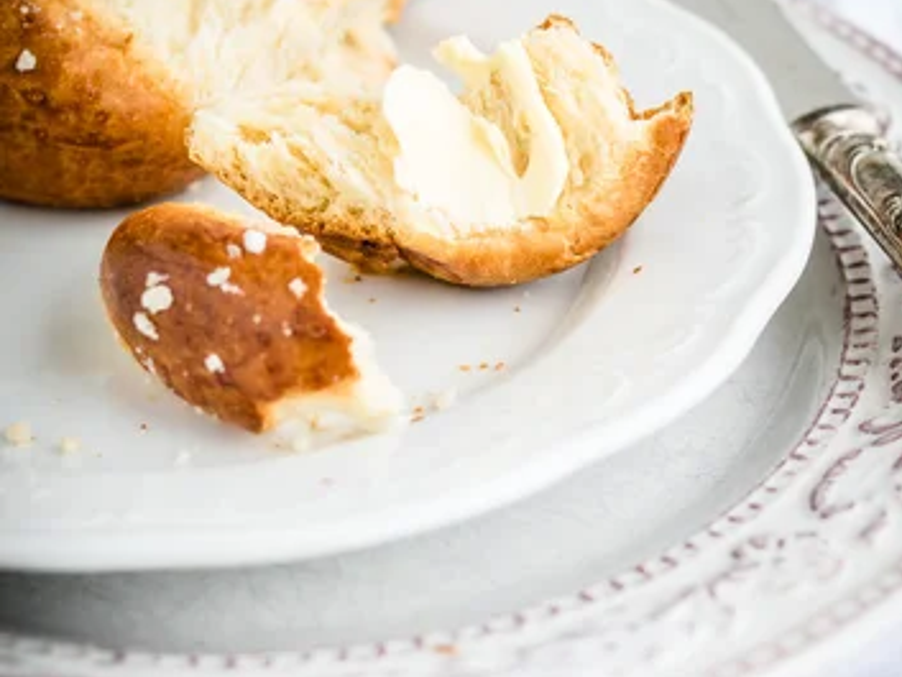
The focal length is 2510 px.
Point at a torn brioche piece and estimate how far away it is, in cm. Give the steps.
Position in the image: (456, 159)
Edge pixels: (200, 164), (680, 149)
Apparent size = sqrt((680 - 200)^2 + (164 - 149)^2) = 480 px
True size ≈ 7.1 cm
Depth = focal length * true size / apparent size = 2510 * 7.1 / 480 = 37.1 cm
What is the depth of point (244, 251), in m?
0.341
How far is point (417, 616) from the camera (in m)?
0.322
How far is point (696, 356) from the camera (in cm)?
34.0
